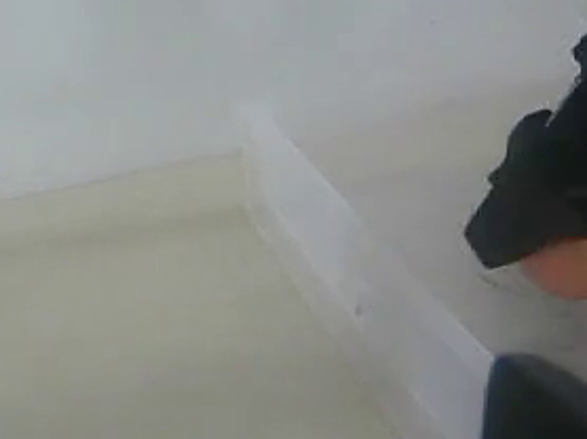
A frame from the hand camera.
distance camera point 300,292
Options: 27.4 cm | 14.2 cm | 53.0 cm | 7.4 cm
53.0 cm
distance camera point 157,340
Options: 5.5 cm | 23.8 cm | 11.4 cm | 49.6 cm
49.6 cm
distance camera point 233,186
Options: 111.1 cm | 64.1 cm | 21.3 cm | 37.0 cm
64.1 cm
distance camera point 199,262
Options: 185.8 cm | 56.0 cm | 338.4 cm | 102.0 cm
56.0 cm
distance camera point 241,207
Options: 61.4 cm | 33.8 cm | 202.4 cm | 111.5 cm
61.4 cm
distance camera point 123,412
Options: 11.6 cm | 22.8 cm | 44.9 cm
44.9 cm
